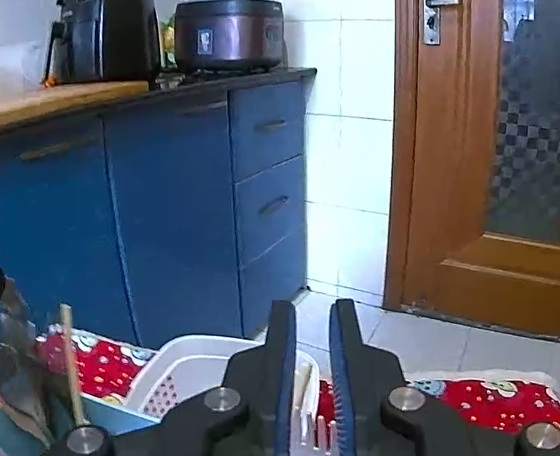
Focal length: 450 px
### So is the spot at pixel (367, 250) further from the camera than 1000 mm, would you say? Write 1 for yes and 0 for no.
1

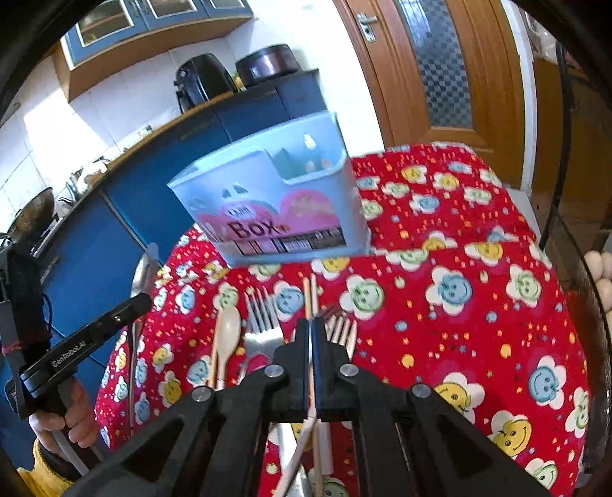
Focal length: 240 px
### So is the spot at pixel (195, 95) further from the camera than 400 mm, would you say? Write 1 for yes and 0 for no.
1

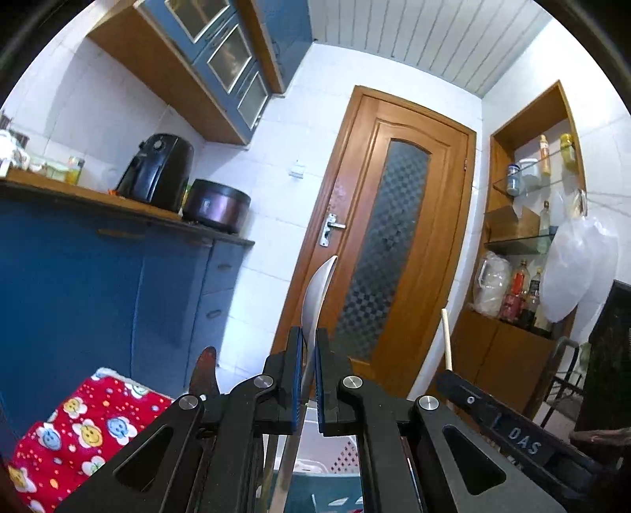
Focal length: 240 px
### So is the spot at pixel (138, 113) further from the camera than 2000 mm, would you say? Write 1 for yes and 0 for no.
0

